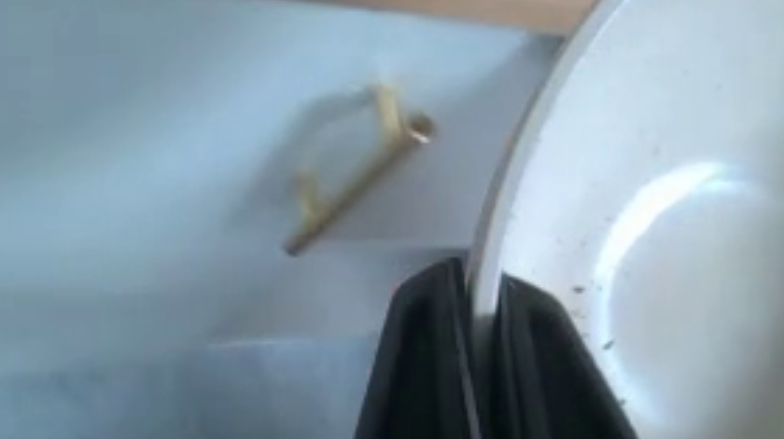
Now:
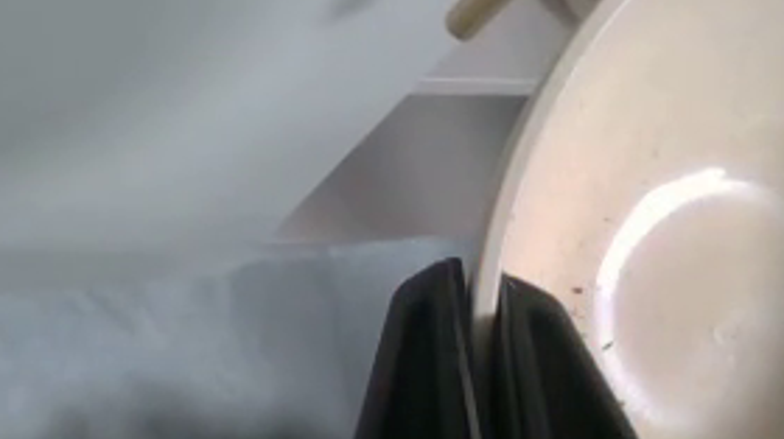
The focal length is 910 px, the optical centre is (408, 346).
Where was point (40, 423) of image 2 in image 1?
out of view
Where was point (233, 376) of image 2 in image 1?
out of view
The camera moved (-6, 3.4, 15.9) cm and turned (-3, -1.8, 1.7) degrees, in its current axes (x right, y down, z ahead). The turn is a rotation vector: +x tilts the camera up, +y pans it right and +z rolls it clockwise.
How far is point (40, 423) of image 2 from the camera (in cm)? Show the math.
Match in image 1: out of view, so can't triangulate
Estimated depth ≈ 72.2 cm
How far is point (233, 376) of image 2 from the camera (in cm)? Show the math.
Match in image 1: out of view, so can't triangulate
Estimated depth ≈ 79.5 cm
